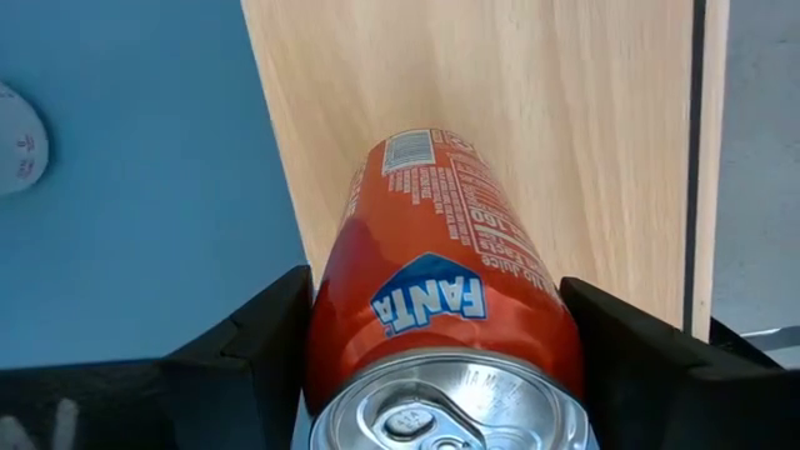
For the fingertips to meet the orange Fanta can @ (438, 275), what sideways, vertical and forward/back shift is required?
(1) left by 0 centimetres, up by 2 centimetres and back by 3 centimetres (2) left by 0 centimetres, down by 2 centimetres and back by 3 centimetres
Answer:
(1) left by 0 centimetres, up by 2 centimetres and back by 3 centimetres
